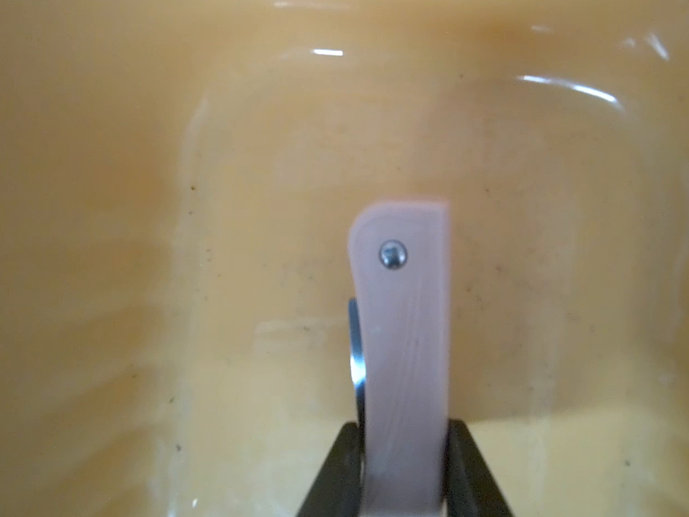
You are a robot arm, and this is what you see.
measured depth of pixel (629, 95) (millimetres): 81
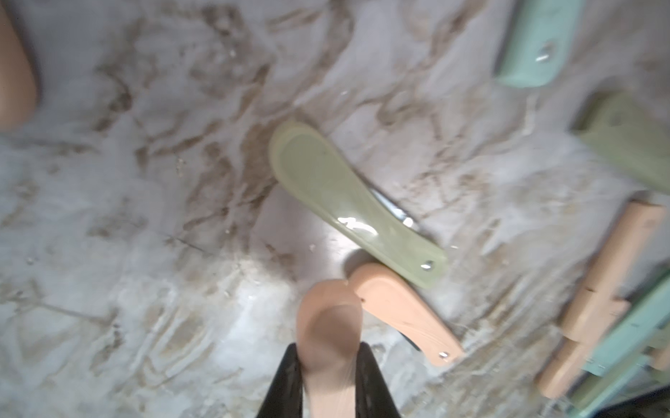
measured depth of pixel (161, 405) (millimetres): 125
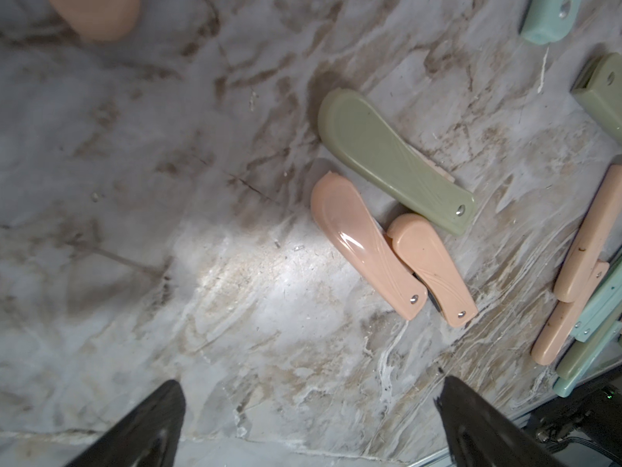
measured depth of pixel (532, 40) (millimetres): 121
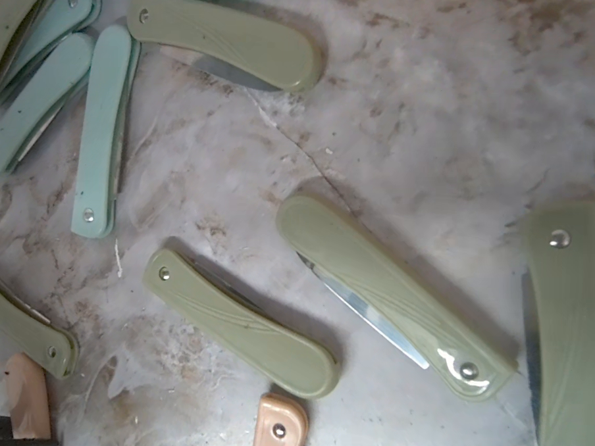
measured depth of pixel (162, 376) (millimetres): 210
